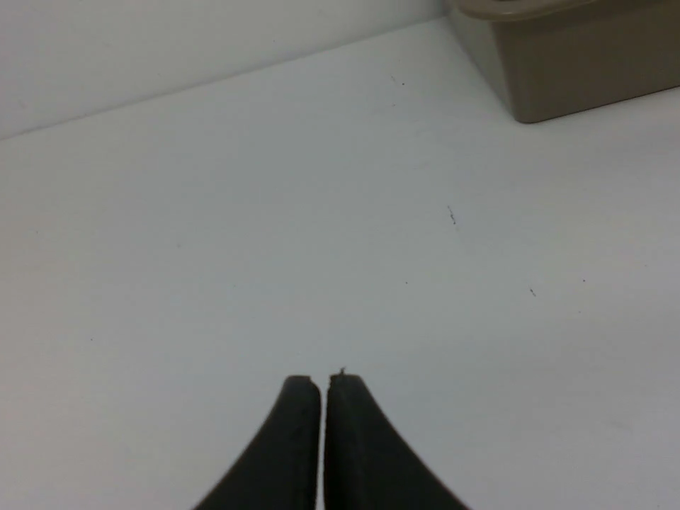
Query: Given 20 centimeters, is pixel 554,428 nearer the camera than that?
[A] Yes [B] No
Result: B
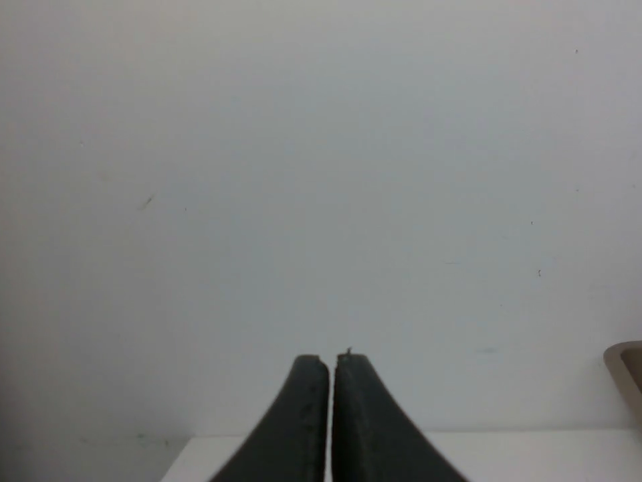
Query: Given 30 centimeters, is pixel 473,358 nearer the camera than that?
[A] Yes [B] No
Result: B
